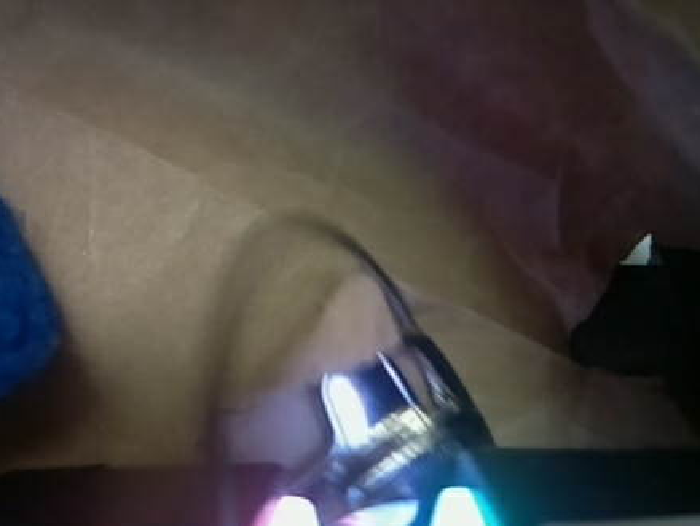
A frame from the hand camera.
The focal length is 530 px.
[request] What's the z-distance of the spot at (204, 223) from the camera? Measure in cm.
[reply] 7.0
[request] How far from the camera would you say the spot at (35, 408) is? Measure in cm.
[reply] 6.0
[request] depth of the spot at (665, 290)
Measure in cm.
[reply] 7.8
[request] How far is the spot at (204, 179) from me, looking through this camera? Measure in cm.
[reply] 7.1
